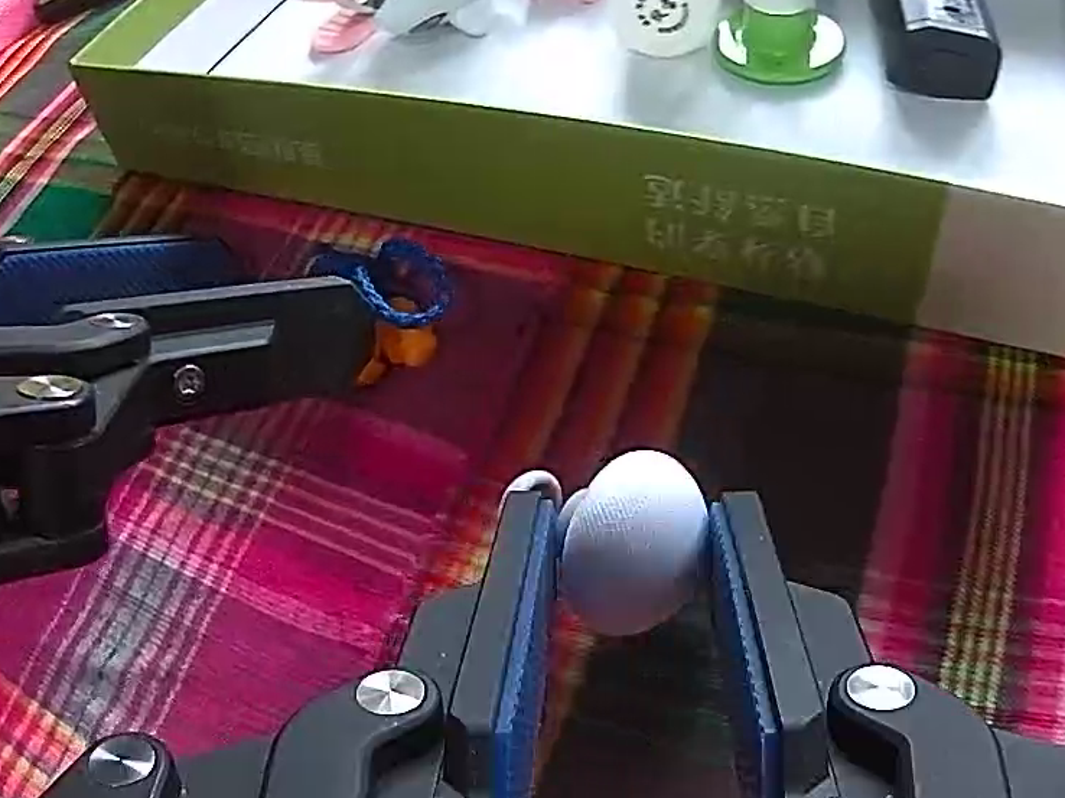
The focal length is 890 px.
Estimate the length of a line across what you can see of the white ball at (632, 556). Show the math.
Real size ≈ 2.5 cm
Edges: (632, 452), (632, 634)
Size in the image = 634 − 452 = 182 px
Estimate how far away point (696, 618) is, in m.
0.128
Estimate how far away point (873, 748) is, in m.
0.070
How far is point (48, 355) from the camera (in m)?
0.091
